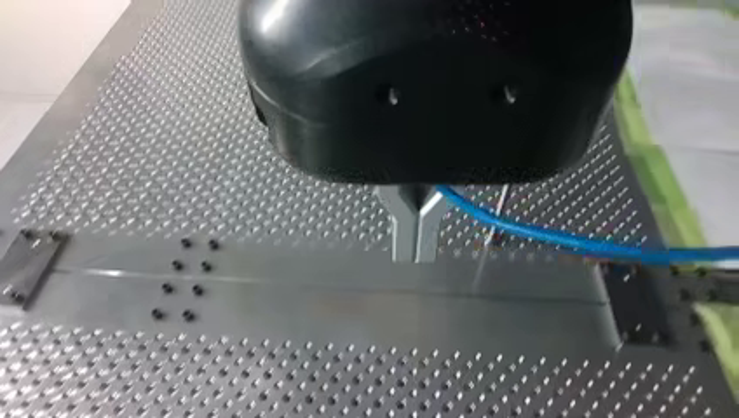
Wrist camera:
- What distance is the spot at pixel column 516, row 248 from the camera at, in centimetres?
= 58.8
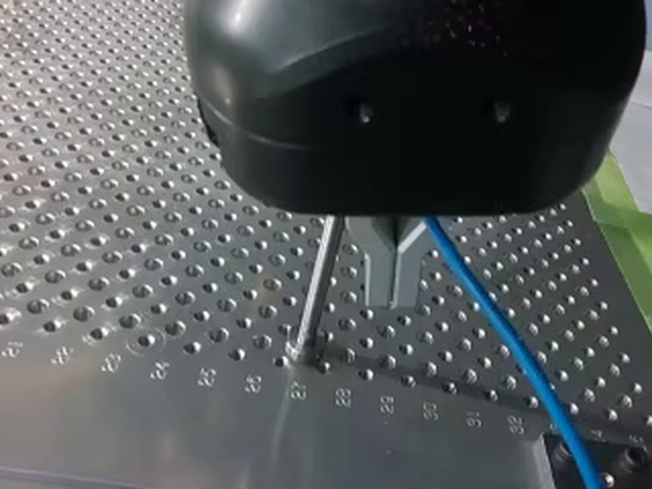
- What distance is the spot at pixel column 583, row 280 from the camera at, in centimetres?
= 37.2
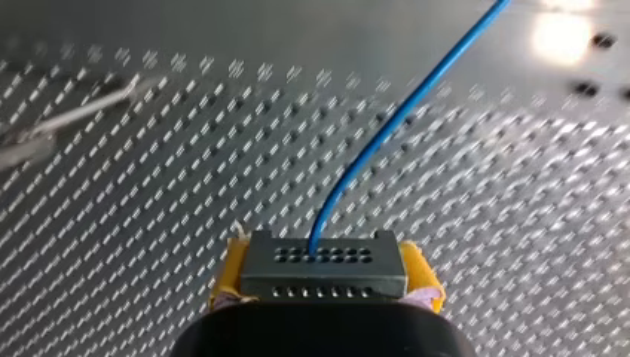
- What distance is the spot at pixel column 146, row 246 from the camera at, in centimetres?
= 37.8
